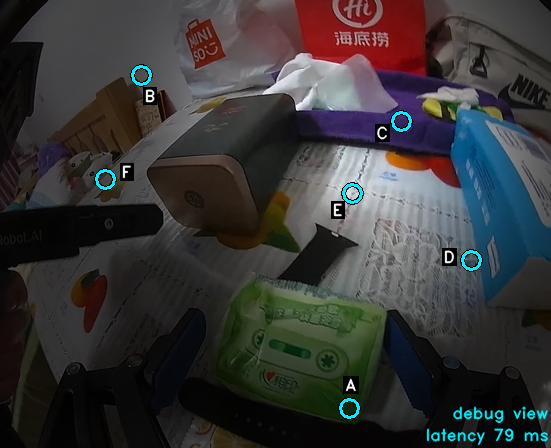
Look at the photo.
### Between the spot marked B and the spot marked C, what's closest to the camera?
The spot marked C

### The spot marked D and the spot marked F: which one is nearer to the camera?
The spot marked D

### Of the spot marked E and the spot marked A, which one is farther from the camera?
The spot marked E

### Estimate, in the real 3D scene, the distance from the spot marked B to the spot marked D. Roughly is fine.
103cm

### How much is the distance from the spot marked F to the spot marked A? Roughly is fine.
43cm

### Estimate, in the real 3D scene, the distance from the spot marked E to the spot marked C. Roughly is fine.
9cm

